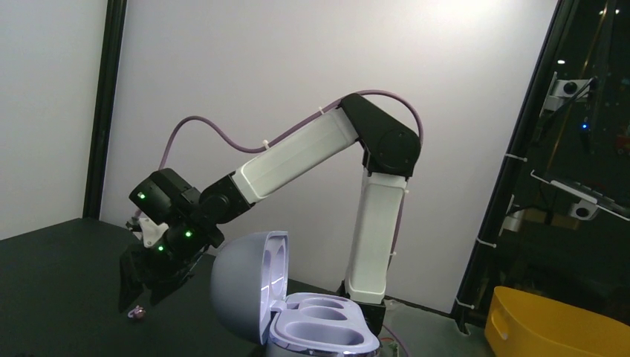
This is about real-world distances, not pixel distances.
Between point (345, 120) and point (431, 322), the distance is 56cm.
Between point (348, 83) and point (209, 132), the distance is 36cm.
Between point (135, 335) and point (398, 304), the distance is 57cm.
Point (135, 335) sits 50cm from the camera.
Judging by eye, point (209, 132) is 81cm from the camera.
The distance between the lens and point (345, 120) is 43cm.
